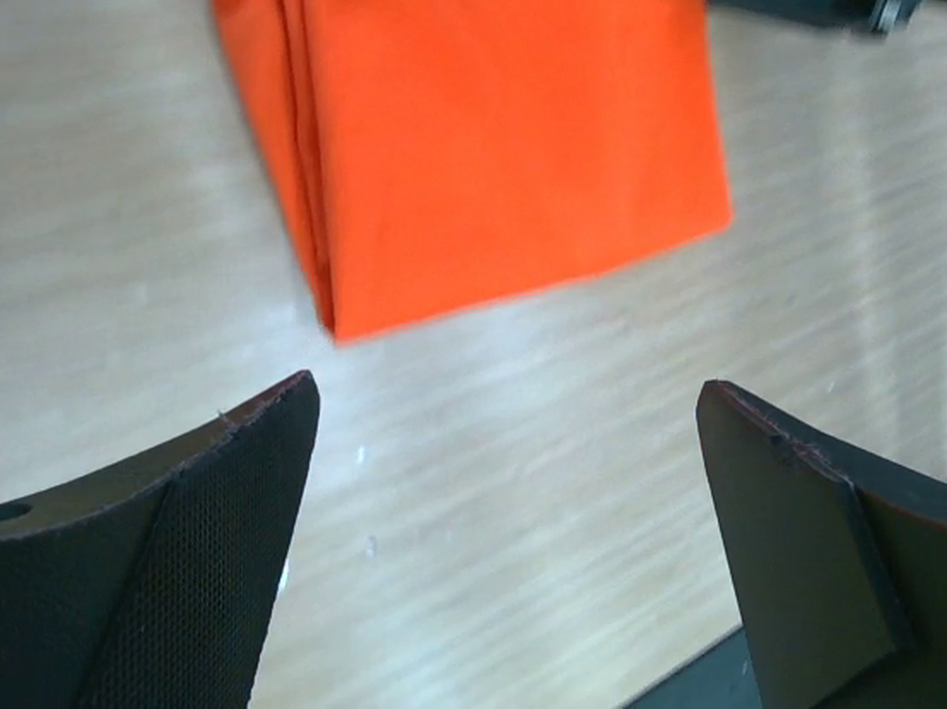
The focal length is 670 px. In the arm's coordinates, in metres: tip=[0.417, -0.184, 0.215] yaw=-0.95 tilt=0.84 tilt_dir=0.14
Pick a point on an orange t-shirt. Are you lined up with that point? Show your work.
Orange t-shirt: pixel (476, 94)
Where the gripper would land if lowered straight down: (342, 290)
Offset right in the image ≈ 0.065 m
Offset up in the image ≈ 0.087 m
Image right, in the arm's axes = (cos(yaw), sin(yaw)) = (cos(-0.95), sin(-0.95)) = (0.582, -0.813)
Image up, in the arm's axes = (-sin(yaw), cos(yaw)) = (0.813, 0.582)
Move = offset right * image right + offset up * image up = 0.065 * (0.582, -0.813) + 0.087 * (0.813, 0.582) = (0.109, -0.002) m
Target = tip + move = (0.417, -0.184) + (0.109, -0.002) = (0.526, -0.186) m
Length of the move = sqrt(0.109^2 + (-0.002)^2) = 0.109 m
Lined up (within 0.02 m)? 0.109 >= 0.02, so no
